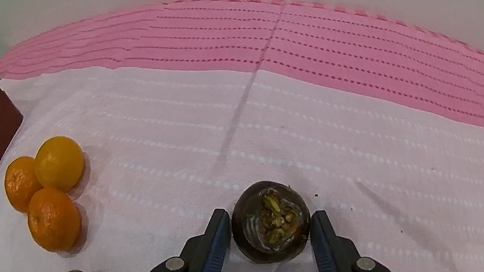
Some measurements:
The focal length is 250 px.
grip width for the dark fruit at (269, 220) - 0.038 metres
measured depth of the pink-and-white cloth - 0.170 metres
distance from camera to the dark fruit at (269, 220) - 0.113 metres
